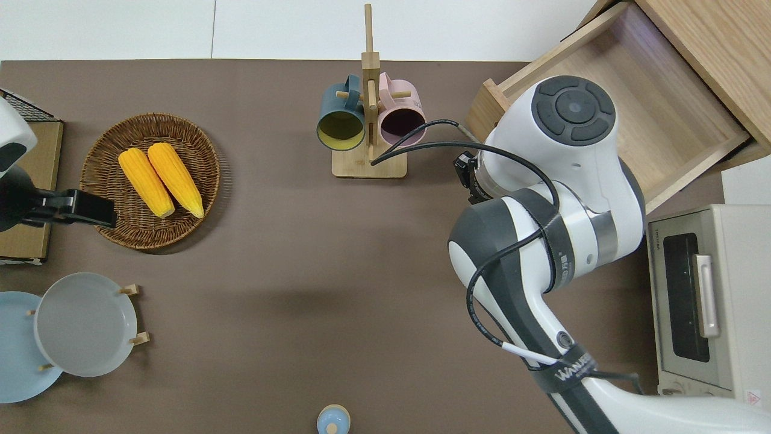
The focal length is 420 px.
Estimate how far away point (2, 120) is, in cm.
34.9
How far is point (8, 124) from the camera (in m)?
0.350
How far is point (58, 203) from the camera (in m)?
0.431
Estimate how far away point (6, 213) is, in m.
0.392
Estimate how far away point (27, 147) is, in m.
0.362
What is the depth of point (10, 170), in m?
0.394
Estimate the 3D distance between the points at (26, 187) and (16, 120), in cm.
8.4
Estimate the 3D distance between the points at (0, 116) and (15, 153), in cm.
3.1
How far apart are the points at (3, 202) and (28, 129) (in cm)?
8.0
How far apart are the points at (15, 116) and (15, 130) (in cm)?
1.8
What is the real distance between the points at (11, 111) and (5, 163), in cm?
4.4
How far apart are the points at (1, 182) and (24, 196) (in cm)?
2.7
